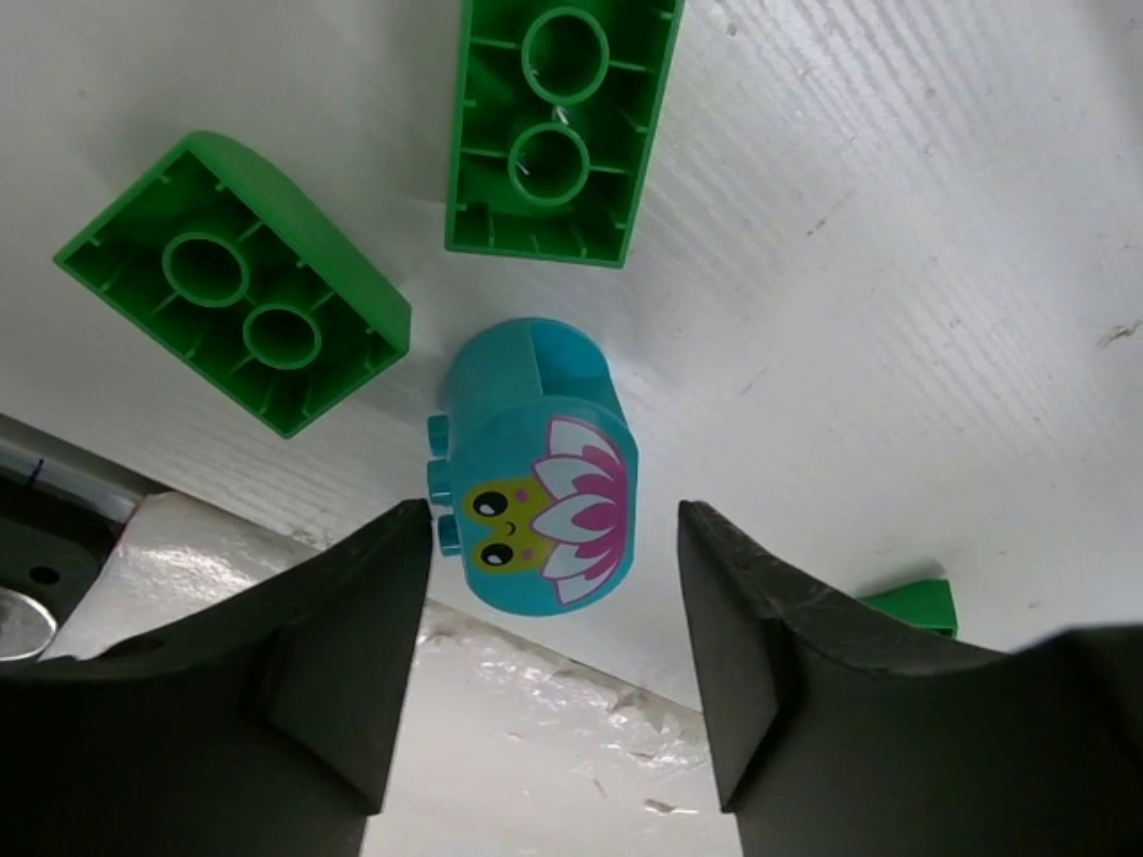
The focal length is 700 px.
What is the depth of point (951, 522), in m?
0.219
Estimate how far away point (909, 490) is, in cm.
20.7
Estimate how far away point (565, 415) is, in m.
0.128
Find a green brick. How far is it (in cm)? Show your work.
Location: (211, 254)
Edges: (179, 356), (323, 212)
Apparent span = √((323 - 179)² + (356 - 212)²) = 204 px
Actual span ≈ 3.6 cm
Distance = focal length × actual span / apparent span = 700 × 3.6 / 204 = 12.4 cm
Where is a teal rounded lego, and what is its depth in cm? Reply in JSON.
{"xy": [533, 468], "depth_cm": 13.0}
